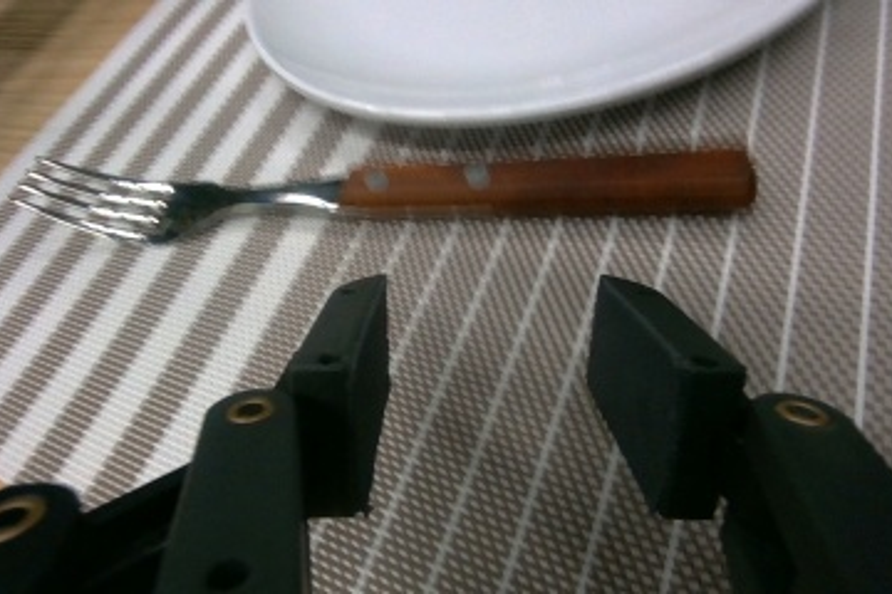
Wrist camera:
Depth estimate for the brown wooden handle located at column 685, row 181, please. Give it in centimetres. roughly 12.1 cm
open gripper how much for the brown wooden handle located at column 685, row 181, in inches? roughly 0.5 in
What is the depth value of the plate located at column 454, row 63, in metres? roughly 0.169 m
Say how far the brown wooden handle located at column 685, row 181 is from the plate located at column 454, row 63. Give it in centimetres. roughly 8.4 cm
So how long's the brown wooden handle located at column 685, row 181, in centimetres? roughly 10.0 cm
